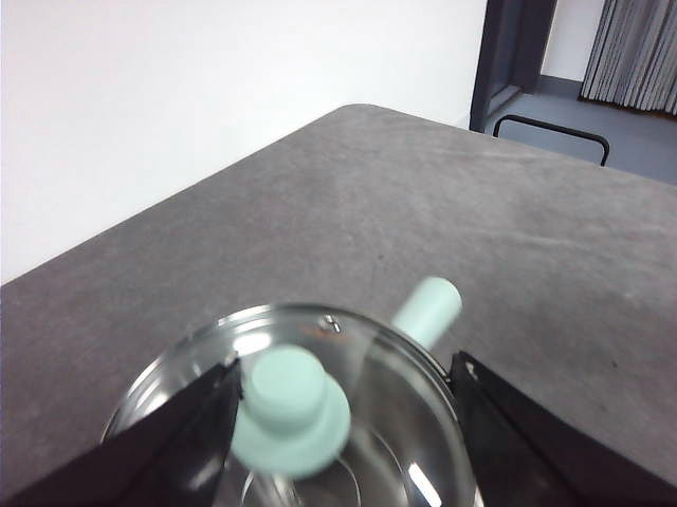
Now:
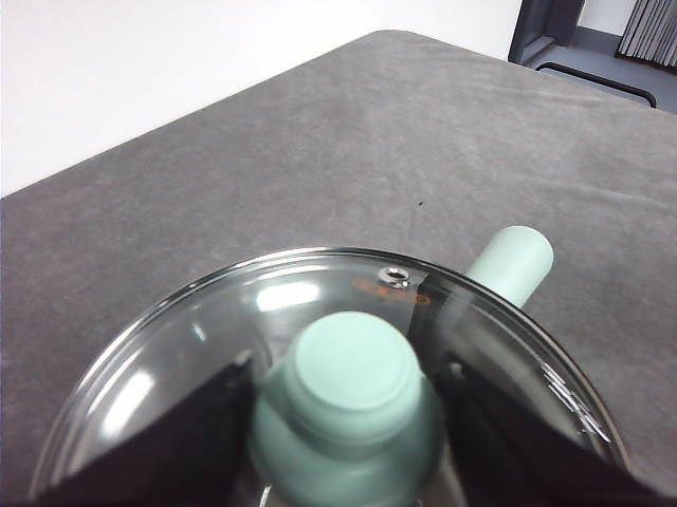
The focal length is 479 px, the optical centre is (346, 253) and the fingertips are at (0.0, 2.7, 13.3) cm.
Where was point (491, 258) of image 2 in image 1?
[411, 304]
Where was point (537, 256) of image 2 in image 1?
[447, 301]
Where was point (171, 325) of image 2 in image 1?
[177, 365]
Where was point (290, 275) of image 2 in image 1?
[261, 326]
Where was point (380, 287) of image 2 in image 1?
[320, 333]
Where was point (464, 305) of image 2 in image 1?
[381, 340]
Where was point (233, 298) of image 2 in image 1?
[219, 346]
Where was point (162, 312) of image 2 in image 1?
[172, 358]
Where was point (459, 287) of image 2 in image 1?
[376, 328]
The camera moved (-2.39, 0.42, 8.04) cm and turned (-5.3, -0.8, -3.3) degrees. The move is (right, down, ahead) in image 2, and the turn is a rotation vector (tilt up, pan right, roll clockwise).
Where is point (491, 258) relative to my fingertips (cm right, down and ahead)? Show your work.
Match in image 1: (411, 304)
Lens distortion: small
Corrected for the turn = (411, 304) rotated by (5.3, 0.8, 3.3) degrees = (416, 263)
Shift in x = 416 - 491 = -75 px
Pixels from centre = 416 - 346 = 70 px
Depth = (focal length * move right - pixels from centre * move ahead) / shift = (479 * (-2.39) - 70 * 8.04) / (-75) = (-1144.81 - 562.8) / (-75) = -1707.61 / (-75) = 22.8 cm
Right of the camera = (x - centre x) * depth / focal length = (491 - 346) * 22.8 / 479 = 6.9 cm
Down from the camera = (y - centre y) * depth / focal length = (258 - 253) * 22.8 / 479 = 0.2 cm
Offset = (right, down, depth) - fingertips = (6.9, 0.2, 22.8) - (0.0, 2.7, 13.3) = (6.9, -2.5, 9.5) cm
Is that point where the fingertips would close? no
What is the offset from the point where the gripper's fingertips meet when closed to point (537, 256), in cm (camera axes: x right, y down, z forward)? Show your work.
Match in image 1: (447, 301)
Lens distortion: small
Corrected for the turn = (447, 301) rotated by (5.3, 0.8, 3.3) degrees = (452, 263)
Shift in x = 452 - 537 = -85 px
Pixels from centre = 452 - 346 = 106 px
Depth = (focal length * move right - pixels from centre * move ahead) / shift = (479 * (-2.39) - 106 * 8.04) / (-85) = (-1144.81 - 852.24) / (-85) = -1997.05 / (-85) = 23.5 cm
Right of the camera = (x - centre x) * depth / focal length = (537 - 346) * 23.5 / 479 = 9.4 cm
Down from the camera = (y - centre y) * depth / focal length = (256 - 253) * 23.5 / 479 = 0.1 cm
Offset = (right, down, depth) - fingertips = (9.4, 0.1, 23.5) - (0.0, 2.7, 13.3) = (9.4, -2.6, 10.2) cm
Is that point where the fingertips would close? no
